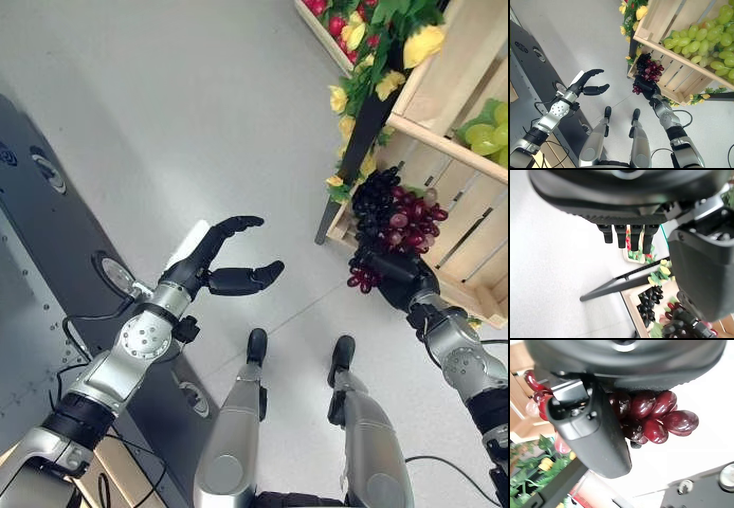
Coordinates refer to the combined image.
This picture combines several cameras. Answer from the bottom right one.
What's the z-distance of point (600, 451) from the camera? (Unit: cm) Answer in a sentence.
From where the picture was taken, point (600, 451) is about 6 cm away.
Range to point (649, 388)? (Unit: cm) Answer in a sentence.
Along the camera's viewing axis, point (649, 388) is 8 cm out.
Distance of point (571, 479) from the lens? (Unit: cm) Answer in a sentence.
Seen from the camera, point (571, 479) lies at a depth of 20 cm.
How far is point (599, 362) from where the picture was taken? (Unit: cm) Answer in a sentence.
In this image, the depth of point (599, 362) is roughly 5 cm.
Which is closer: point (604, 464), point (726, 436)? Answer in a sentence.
Of point (604, 464) and point (726, 436), nearest the camera position is point (604, 464).
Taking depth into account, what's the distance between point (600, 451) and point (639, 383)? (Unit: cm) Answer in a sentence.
Taking depth into account, point (600, 451) and point (639, 383) are 5 cm apart.
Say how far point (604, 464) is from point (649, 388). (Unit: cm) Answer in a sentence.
The 3D distance between point (604, 464) and point (649, 388) comes to 6 cm.
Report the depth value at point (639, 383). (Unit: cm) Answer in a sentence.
Looking through the camera, point (639, 383) is about 7 cm away.
